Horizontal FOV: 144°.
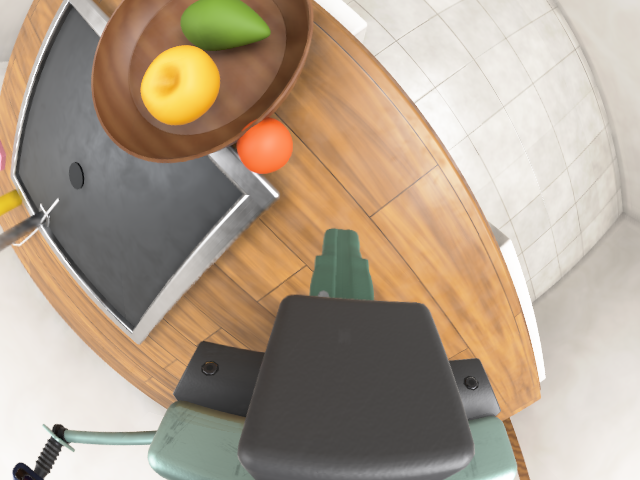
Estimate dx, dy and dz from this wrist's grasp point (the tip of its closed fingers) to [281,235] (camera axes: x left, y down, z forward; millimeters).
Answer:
(79, -8, 259)

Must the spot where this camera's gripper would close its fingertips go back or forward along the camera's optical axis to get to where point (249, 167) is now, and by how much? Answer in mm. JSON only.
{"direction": "forward", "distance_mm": 123}

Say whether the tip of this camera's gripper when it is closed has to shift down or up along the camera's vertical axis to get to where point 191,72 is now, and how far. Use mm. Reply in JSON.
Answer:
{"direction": "up", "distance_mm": 166}

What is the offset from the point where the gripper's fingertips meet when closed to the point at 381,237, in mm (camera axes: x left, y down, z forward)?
(-89, -5, 247)

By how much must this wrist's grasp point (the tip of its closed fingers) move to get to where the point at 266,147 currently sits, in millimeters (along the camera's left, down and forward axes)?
(74, -105, 101)

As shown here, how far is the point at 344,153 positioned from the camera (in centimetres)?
36.0

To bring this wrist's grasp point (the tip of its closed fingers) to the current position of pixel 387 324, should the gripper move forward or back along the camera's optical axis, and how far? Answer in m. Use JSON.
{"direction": "back", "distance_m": 0.125}

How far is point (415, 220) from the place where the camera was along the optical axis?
397 mm

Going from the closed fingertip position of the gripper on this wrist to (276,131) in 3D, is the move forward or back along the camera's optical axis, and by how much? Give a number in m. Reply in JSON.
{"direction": "forward", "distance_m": 0.102}

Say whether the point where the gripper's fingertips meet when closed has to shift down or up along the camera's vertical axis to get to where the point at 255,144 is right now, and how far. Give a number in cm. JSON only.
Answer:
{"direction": "up", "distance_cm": 10.8}

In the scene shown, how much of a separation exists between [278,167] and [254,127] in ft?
0.192

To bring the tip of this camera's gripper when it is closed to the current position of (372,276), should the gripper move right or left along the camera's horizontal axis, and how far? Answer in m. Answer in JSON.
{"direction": "right", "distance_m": 0.081}

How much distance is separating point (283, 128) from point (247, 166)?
0.063 meters

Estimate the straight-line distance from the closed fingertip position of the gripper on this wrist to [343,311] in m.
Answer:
0.123

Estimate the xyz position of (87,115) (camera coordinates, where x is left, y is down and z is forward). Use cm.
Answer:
(49.6, -26.6, 33.2)

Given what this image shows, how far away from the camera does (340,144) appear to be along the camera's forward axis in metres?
0.355

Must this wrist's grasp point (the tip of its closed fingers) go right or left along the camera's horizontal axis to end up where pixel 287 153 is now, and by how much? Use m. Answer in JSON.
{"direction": "left", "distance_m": 0.053}

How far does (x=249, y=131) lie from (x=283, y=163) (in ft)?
0.191

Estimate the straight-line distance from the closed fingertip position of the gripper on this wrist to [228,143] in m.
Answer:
0.201

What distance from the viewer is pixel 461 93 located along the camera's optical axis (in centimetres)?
99.1
